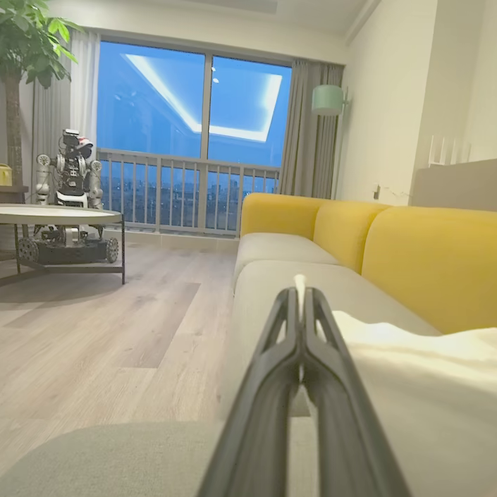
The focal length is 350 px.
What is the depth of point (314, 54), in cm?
327.0
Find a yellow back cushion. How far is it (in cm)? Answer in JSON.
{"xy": [346, 217], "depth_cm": 192.8}
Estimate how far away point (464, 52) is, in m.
1.761
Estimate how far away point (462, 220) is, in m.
0.979
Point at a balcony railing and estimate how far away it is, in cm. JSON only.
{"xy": [187, 201], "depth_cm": 345.3}
